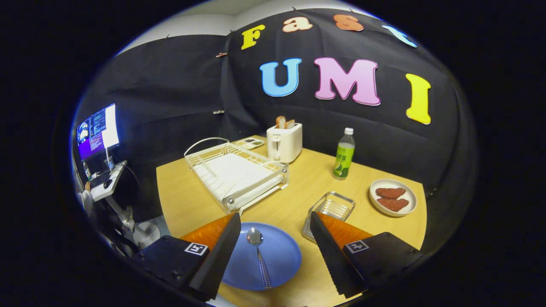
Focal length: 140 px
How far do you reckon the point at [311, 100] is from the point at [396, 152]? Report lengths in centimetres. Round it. 56
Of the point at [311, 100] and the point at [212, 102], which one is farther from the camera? point at [212, 102]
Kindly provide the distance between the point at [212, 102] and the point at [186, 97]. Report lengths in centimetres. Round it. 25
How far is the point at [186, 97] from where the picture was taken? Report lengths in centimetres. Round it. 80
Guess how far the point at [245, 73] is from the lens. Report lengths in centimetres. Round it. 87
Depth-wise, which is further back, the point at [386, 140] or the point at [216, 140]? point at [216, 140]
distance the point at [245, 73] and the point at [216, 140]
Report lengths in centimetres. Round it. 71
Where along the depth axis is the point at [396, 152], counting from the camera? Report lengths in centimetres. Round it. 51
